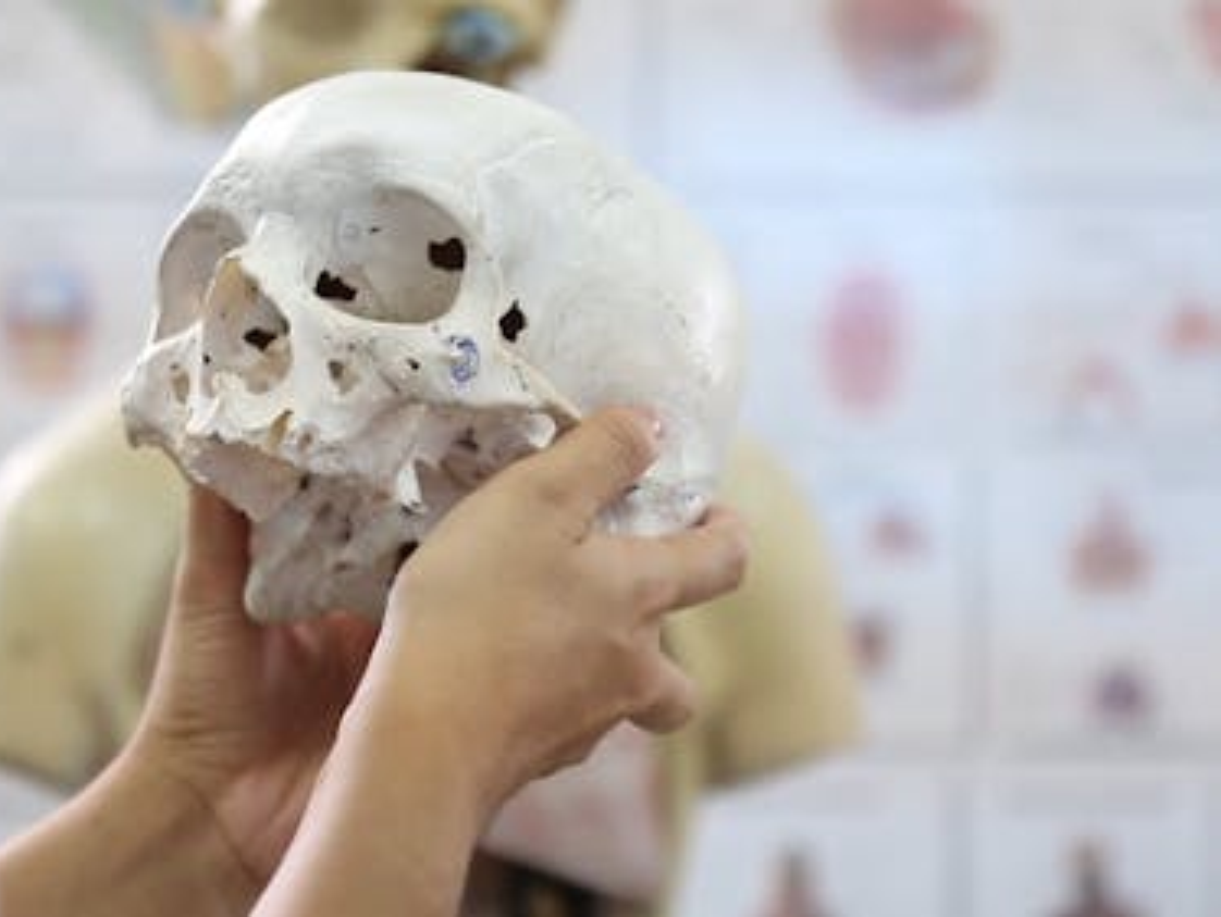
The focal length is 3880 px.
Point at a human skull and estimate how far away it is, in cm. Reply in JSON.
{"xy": [419, 327], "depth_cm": 102.2}
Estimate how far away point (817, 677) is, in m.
1.372
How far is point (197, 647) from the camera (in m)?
1.084
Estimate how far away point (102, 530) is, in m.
1.337
